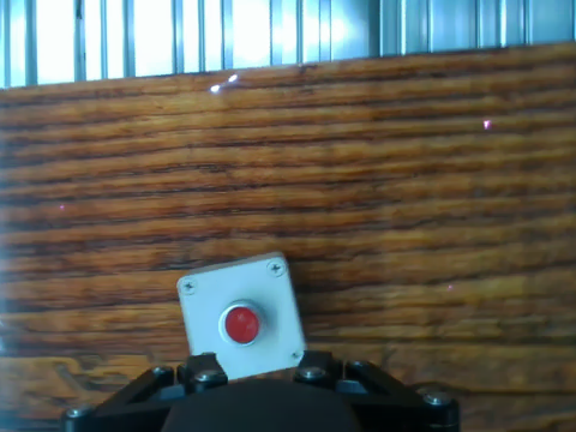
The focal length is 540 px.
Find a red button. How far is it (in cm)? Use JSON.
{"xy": [240, 323], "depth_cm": 33.6}
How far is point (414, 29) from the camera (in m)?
0.426
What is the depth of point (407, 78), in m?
0.424
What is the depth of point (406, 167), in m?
0.425
